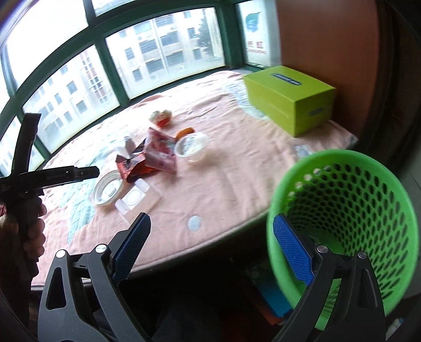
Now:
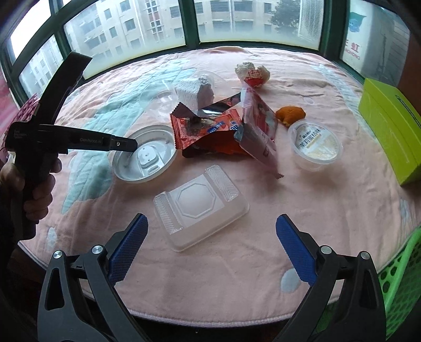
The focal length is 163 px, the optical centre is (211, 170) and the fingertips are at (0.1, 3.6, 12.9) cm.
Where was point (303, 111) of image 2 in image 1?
[192, 128]
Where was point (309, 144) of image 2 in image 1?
[189, 148]
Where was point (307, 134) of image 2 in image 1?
[187, 143]
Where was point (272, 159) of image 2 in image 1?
[168, 165]
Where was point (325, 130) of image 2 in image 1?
[198, 135]
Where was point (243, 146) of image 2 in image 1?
[149, 165]
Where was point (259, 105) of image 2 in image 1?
[160, 139]
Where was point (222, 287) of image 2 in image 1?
[157, 237]
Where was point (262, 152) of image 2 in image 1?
[158, 164]
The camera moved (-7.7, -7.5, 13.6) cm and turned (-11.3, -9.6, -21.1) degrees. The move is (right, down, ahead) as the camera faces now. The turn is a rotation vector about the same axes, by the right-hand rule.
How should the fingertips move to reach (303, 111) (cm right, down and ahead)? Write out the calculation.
In image 1: (192, 128)
Lens distortion: too large to triangulate
Depth ≈ 20.8 cm
Right of the camera ≈ 14.0 cm
Down from the camera ≈ -9.0 cm
From the fingertips = (right, down, depth) - fingertips = (14.0, -9.0, 20.8) - (0.1, 3.6, 12.9) = (13.9, -12.6, 7.9) cm
Would the fingertips close on that exact spot? no
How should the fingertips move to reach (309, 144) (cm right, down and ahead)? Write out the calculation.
In image 1: (189, 148)
Lens distortion: too large to triangulate
Depth ≈ 16.1 cm
Right of the camera ≈ 11.2 cm
Down from the camera ≈ -3.0 cm
From the fingertips = (right, down, depth) - fingertips = (11.2, -3.0, 16.1) - (0.1, 3.6, 12.9) = (11.1, -6.6, 3.2) cm
Would the fingertips close on that exact spot? no
